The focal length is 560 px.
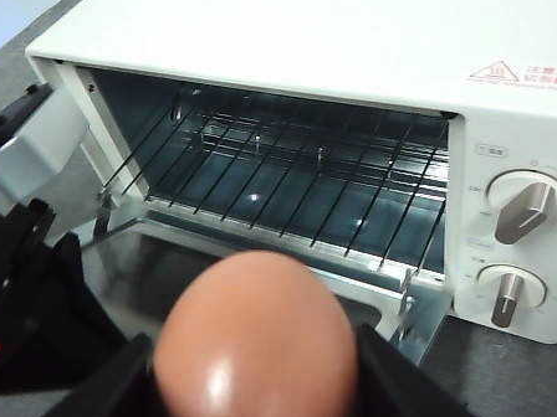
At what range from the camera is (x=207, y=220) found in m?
0.461

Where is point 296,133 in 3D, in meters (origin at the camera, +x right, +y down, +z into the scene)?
(0.017, -0.070, 0.524)

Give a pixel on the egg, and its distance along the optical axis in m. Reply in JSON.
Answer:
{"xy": [256, 377], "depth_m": 0.093}

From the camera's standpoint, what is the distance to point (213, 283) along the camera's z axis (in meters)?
0.109

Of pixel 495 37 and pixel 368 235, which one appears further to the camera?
pixel 368 235

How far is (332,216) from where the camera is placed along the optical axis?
0.469 metres

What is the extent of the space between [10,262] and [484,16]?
26.5 centimetres

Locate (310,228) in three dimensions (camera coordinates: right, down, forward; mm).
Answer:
(26, 17, 467)

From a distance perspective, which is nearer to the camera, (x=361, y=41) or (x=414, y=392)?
(x=414, y=392)

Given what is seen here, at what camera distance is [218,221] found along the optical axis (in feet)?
1.490

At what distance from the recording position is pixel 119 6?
1.301 feet

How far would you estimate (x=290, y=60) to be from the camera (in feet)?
1.008

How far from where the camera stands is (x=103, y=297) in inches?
19.06

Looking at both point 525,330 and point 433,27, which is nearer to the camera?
point 433,27

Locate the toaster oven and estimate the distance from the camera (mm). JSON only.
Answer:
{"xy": [366, 66], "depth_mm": 289}

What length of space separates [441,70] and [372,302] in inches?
7.74

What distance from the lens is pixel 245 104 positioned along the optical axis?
1.785 ft

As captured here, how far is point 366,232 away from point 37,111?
27.0 centimetres

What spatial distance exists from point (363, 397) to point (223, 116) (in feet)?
1.521
